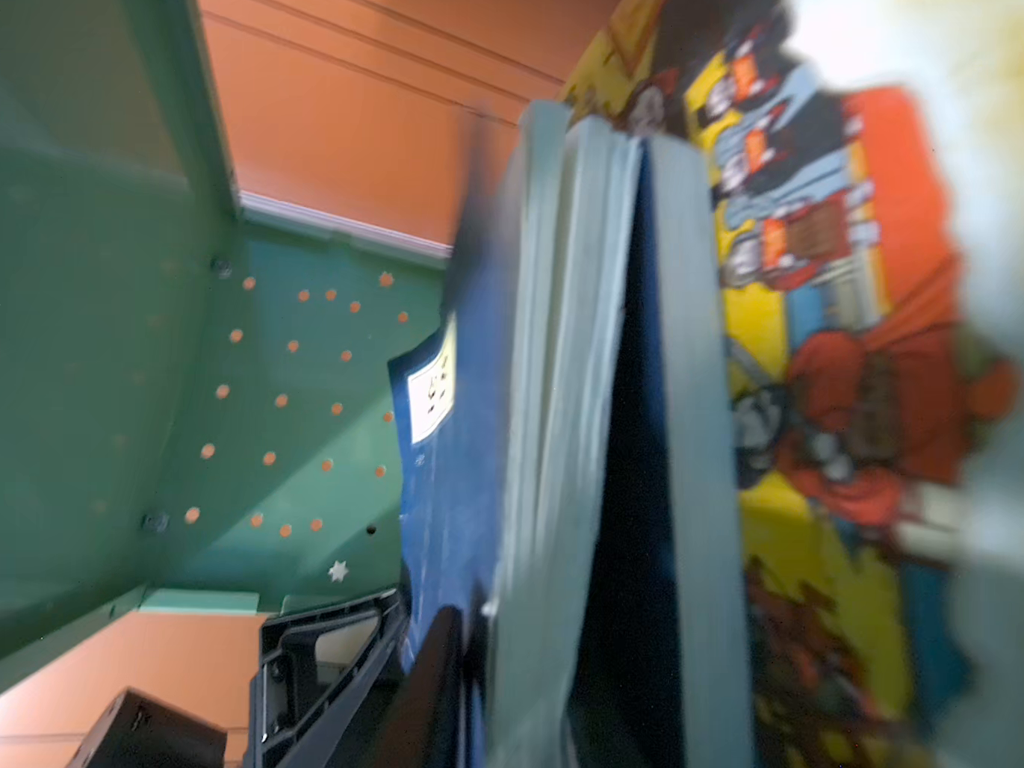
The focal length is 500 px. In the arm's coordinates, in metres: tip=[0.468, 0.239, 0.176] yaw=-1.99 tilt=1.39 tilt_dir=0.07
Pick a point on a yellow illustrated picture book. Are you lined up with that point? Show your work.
Yellow illustrated picture book: pixel (810, 389)
Spot straight below the gripper: (506, 633)
Error right in the image: about 0.057 m
Error up in the image: about 0.024 m
Image right, in the arm's axes = (cos(yaw), sin(yaw)) = (cos(-1.99), sin(-1.99)) = (-0.407, -0.913)
Image up, in the arm's axes = (-sin(yaw), cos(yaw)) = (0.913, -0.407)
Move = error right * image right + error up * image up = 0.057 * (-0.407, -0.913) + 0.024 * (0.913, -0.407) = (-0.001, -0.062) m
Target = tip + move = (0.468, 0.239) + (-0.001, -0.062) = (0.467, 0.177) m
Distance to move = sqrt((-0.001)^2 + (-0.062)^2) = 0.062 m
Lined up (within 0.02 m)? 0.062 >= 0.02, so no
